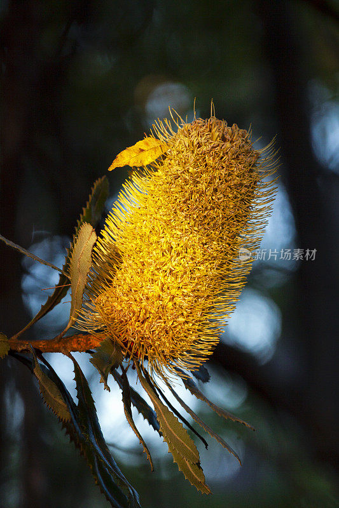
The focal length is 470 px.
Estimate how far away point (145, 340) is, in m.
0.229
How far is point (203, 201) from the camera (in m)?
0.213
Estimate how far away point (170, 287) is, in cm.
22.1
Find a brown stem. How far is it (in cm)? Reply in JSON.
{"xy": [58, 344], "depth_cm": 23.1}
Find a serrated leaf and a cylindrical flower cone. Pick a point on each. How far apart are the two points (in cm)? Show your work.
Serrated leaf: at (85, 217), depth ≈ 24.7 cm
Cylindrical flower cone: at (179, 244), depth ≈ 21.6 cm
Offset in the image plane ≈ 5.1 cm
Depth offset = 24.7 − 21.6 = 3.1 cm
Total distance = √(offset in the image plane² + depth offset²) = √(5.1² + 3.1²) = 6.0 cm
